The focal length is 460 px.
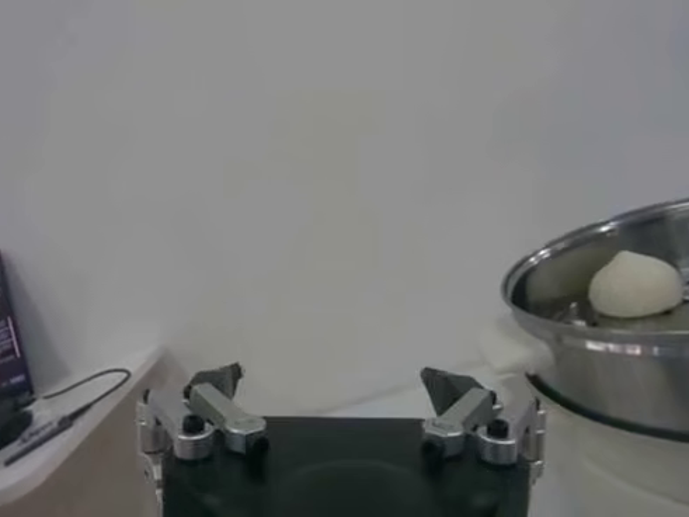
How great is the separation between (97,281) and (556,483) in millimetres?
708

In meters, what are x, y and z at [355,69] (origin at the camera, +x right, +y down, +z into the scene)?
(0.015, -0.276, 0.679)

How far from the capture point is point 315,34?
67.2 centimetres

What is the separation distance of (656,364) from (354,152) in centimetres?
50.3

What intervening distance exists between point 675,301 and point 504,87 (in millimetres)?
375

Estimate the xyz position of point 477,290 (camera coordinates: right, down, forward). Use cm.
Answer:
(20.6, 4.9, 73.3)

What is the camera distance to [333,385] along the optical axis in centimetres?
76.6

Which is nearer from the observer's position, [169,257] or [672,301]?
[672,301]

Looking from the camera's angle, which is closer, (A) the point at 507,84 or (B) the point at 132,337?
(A) the point at 507,84

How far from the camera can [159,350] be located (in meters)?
0.749

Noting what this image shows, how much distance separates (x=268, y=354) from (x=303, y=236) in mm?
206

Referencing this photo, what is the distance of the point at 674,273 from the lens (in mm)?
454

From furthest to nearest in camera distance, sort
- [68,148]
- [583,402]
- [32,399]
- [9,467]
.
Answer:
[68,148] > [32,399] > [9,467] > [583,402]

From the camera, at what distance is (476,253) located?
28.45 inches

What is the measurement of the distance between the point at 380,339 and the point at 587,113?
0.449 meters

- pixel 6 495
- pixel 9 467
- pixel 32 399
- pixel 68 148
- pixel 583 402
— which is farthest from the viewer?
pixel 68 148

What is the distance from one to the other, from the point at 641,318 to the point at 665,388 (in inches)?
7.27

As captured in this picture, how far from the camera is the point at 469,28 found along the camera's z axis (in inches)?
26.19

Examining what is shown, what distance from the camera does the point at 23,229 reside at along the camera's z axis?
730 millimetres

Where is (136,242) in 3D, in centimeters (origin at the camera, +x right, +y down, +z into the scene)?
(-34.0, -2.6, 73.1)

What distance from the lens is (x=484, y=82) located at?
677 millimetres

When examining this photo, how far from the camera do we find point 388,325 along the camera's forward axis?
747mm

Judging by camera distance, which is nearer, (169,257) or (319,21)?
(319,21)
